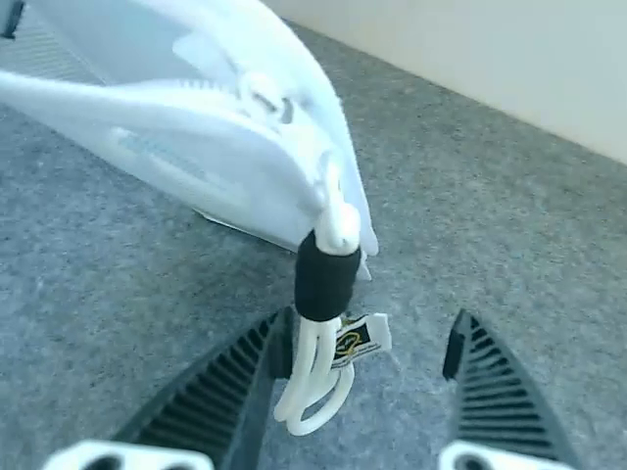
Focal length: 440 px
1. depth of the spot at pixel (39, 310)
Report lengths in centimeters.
Roughly 24 cm from the viewpoint.
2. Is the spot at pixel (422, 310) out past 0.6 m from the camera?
no
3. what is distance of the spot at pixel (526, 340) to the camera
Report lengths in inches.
10 in.
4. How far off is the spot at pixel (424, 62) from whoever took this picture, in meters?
0.43 m.
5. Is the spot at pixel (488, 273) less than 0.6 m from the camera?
yes
